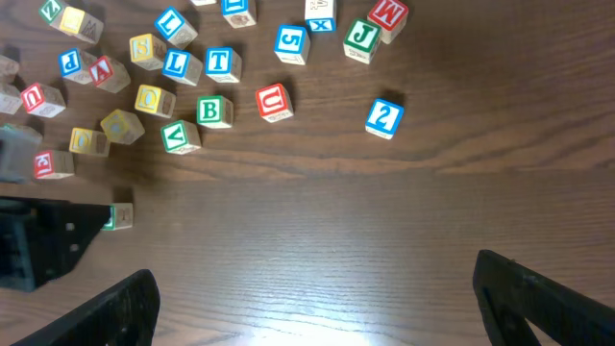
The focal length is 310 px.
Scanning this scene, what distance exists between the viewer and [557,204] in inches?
11.82

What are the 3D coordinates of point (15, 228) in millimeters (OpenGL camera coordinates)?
(-224, -44, -239)

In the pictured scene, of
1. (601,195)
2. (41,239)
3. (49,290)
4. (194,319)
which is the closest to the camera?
(41,239)

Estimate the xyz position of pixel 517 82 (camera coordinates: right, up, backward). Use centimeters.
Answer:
(21.6, 9.0, -31.2)

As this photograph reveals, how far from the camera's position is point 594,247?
0.959 feet

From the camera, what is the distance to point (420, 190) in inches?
12.82

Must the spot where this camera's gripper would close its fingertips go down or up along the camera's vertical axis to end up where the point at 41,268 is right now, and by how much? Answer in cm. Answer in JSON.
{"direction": "down", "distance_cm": 4.5}

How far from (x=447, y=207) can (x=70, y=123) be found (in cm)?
48.4

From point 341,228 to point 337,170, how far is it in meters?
0.063

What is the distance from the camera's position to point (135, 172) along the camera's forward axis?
39.3cm

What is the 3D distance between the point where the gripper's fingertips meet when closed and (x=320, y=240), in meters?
0.253

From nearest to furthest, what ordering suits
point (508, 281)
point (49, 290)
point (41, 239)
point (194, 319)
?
1. point (508, 281)
2. point (41, 239)
3. point (194, 319)
4. point (49, 290)

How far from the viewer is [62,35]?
426 millimetres

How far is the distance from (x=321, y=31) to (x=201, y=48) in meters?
0.150

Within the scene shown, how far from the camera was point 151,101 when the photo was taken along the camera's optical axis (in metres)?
0.359

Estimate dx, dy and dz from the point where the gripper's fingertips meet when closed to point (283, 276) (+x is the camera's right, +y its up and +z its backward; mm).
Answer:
(-23, -83, -255)

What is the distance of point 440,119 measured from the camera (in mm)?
325

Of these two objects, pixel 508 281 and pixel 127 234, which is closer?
pixel 508 281

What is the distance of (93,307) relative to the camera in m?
0.071

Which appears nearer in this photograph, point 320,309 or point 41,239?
point 41,239

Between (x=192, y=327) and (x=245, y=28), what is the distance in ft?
1.190

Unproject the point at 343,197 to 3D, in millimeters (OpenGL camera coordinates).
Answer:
(43, -28, -341)

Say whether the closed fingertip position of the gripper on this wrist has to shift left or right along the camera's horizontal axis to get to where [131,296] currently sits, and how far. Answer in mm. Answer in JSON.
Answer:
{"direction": "left", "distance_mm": 46}

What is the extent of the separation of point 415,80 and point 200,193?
0.908ft

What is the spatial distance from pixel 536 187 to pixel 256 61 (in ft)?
1.076

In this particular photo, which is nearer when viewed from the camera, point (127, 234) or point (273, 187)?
point (273, 187)

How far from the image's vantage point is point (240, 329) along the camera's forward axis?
14.05 inches
